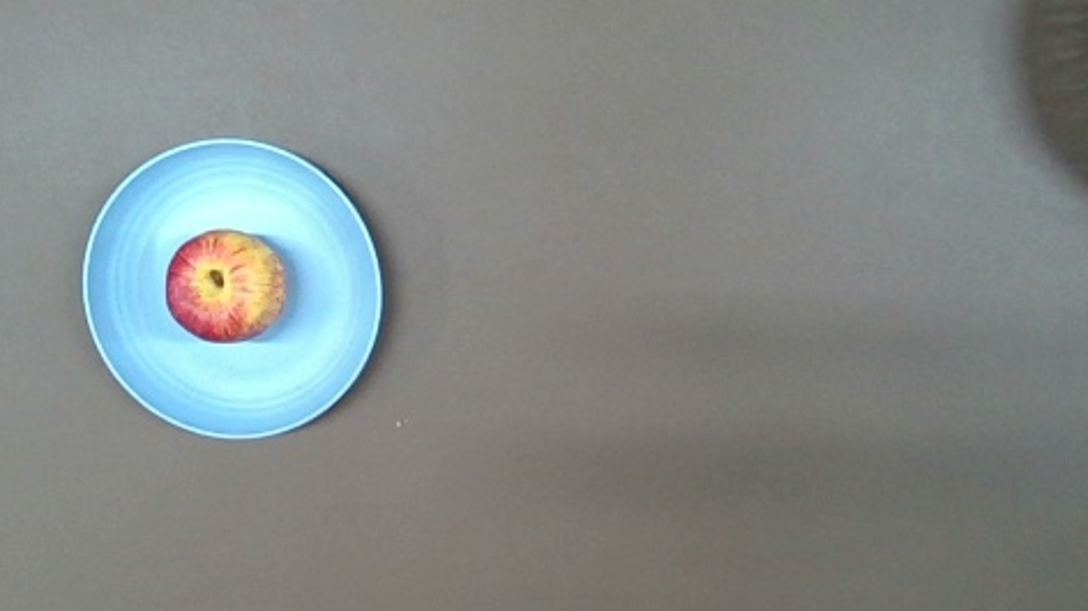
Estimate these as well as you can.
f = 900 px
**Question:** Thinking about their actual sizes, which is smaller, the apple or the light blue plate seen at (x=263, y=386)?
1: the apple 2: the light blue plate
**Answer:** 1

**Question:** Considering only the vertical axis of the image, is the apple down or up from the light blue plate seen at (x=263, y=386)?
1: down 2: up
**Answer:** 2

